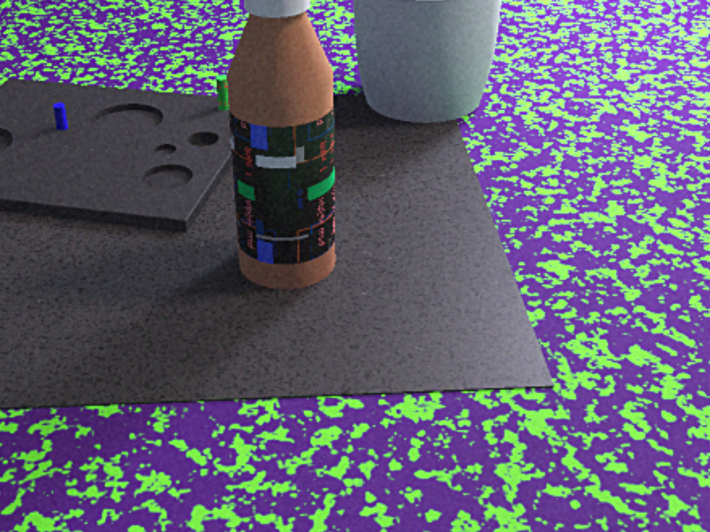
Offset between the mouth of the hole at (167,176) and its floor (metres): 0.004
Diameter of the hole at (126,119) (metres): 0.049
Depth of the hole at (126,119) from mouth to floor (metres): 0.005
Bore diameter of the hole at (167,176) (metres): 0.030
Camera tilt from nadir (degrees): 56
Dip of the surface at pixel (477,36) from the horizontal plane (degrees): 88
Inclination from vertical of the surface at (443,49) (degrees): 3
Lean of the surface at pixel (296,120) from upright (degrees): 1
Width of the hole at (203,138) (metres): 0.020
